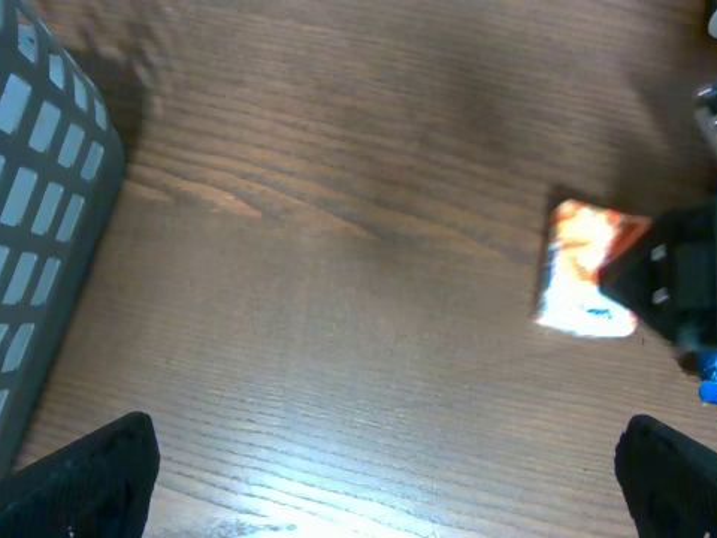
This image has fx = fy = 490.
Prompt: What distance separates pixel (x=250, y=363) from the camera (inches)? Roughly is fine.
Response: 12

Prompt: What distance separates pixel (x=64, y=342) from the camera (inches)? Roughly is fine.
Response: 13

Prompt: What distance separates pixel (x=168, y=88) from the camera (inches)? Roughly is fine.
Response: 14

